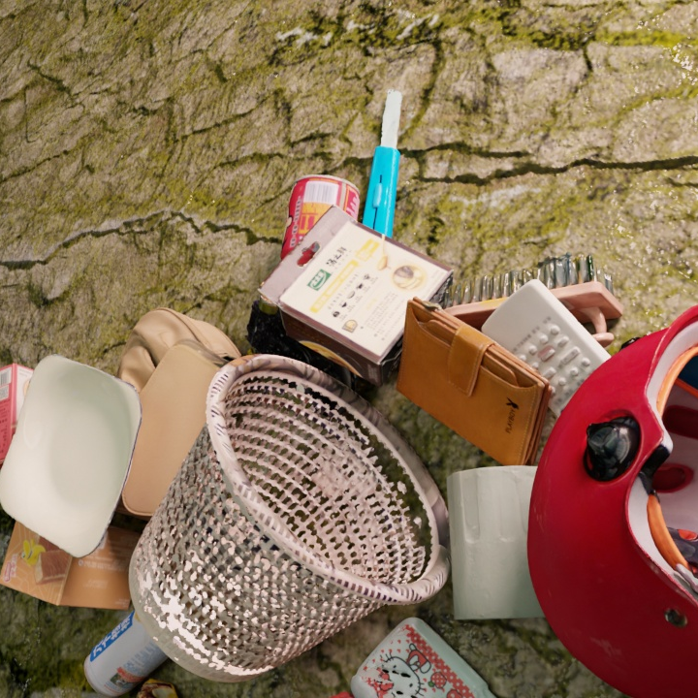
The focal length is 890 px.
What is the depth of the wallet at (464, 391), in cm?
68.4
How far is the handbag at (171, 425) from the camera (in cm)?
86.1
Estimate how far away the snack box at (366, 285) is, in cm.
76.0
